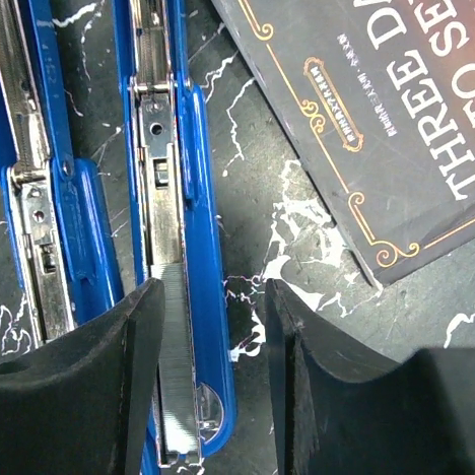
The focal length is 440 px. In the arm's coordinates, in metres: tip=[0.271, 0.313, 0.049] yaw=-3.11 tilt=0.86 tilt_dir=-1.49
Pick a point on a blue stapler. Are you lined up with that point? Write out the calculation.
Blue stapler: at (47, 180)
Going straight down, the gripper lands at: (218, 279)
Gap right in the picture: about -0.059 m
Gap up in the picture: about 0.037 m
Picture right, in the arm's axes = (cos(yaw), sin(yaw)) = (cos(-3.11), sin(-3.11)) = (-1.000, -0.032)
Picture up, in the arm's axes = (-sin(yaw), cos(yaw)) = (0.032, -1.000)
Move = gap right * picture right + gap up * picture up = -0.059 * (-1.000, -0.032) + 0.037 * (0.032, -1.000) = (0.060, -0.035) m
Goal = tip + move = (0.271, 0.313) + (0.060, -0.035) = (0.331, 0.278) m
Length of the move = sqrt(0.060^2 + (-0.035)^2) = 0.069 m
Lined up (within 0.02 m)? 0.069 >= 0.02, so no
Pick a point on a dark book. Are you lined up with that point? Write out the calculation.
Dark book: at (460, 96)
Going straight down, the gripper lands at: (218, 279)
Gap right in the picture: about 0.093 m
Gap up in the picture: about 0.070 m
Picture right, in the arm's axes = (cos(yaw), sin(yaw)) = (cos(-3.11), sin(-3.11)) = (-1.000, -0.032)
Picture up, in the arm's axes = (-sin(yaw), cos(yaw)) = (0.032, -1.000)
Move = gap right * picture right + gap up * picture up = 0.093 * (-1.000, -0.032) + 0.070 * (0.032, -1.000) = (-0.091, -0.073) m
Goal = tip + move = (0.271, 0.313) + (-0.091, -0.073) = (0.180, 0.240) m
Length of the move = sqrt((-0.091)^2 + (-0.073)^2) = 0.117 m
Lined up (within 0.02 m)? 0.117 >= 0.02, so no
